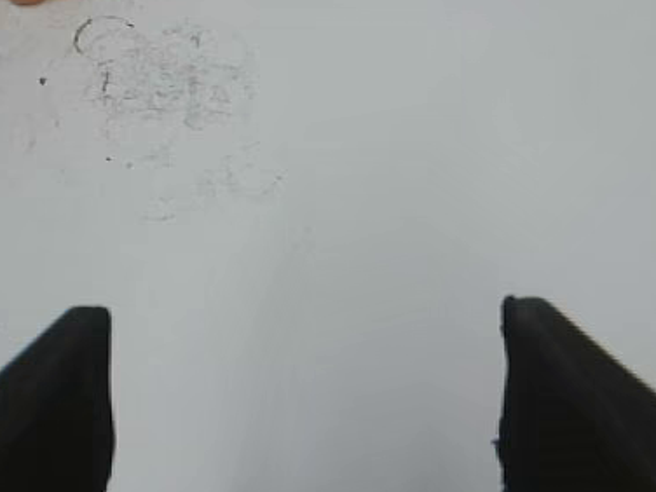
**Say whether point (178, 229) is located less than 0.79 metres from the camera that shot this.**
yes

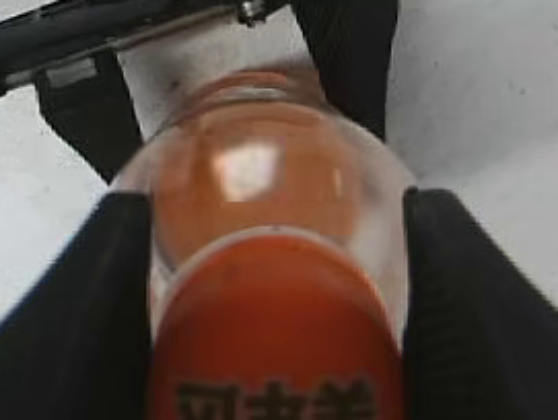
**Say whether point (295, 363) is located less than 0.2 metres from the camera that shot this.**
yes

